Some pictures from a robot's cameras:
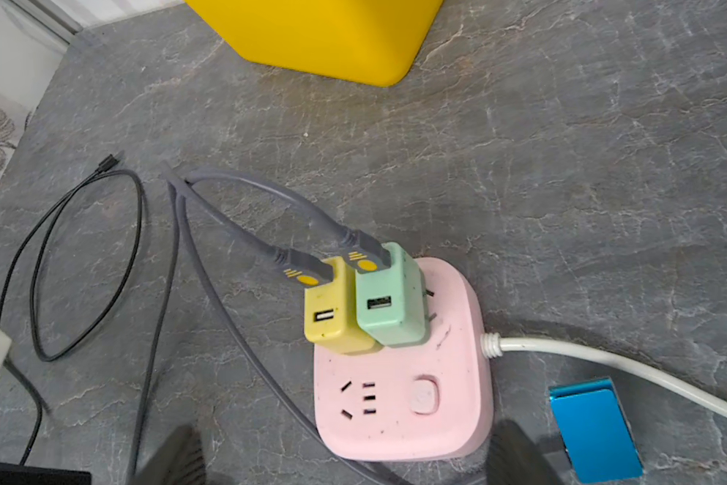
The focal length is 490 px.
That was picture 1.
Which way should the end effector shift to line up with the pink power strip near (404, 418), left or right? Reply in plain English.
My answer: right.

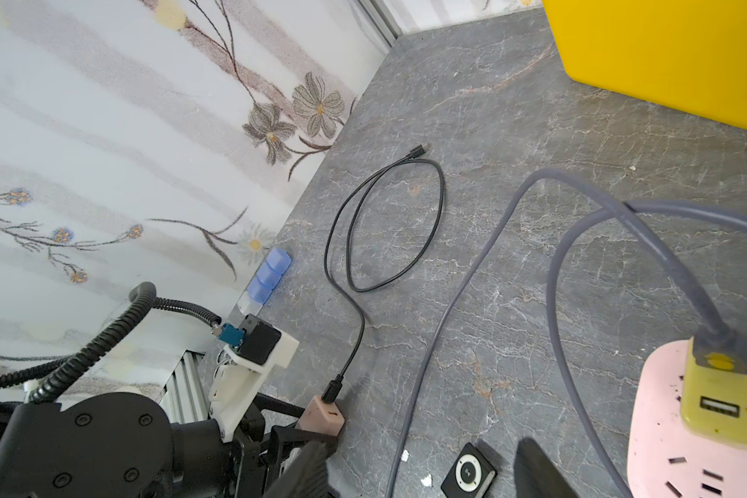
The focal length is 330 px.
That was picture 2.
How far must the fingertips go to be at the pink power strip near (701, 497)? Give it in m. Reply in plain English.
Roughly 0.164 metres.

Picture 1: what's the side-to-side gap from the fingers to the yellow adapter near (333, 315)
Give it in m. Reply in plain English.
0.002 metres to the left, more or less.

